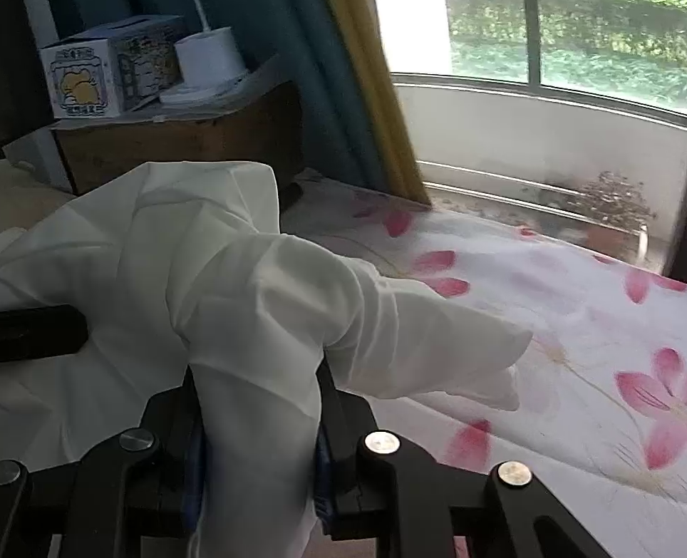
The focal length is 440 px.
Determine whether pixel (163,48) is positioned at a distance of less than 0.9 m from the camera. (Y/N)
=> Y
how about the pink-flowered sheet located at (616,345), is it farther than 0.7 m from the camera
(Y/N)
=> N
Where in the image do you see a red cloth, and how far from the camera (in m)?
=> I don't see a red cloth.
Where in the image do you see a cardboard box, and how far from the camera (in m)?
=> (182,147), 0.391 m
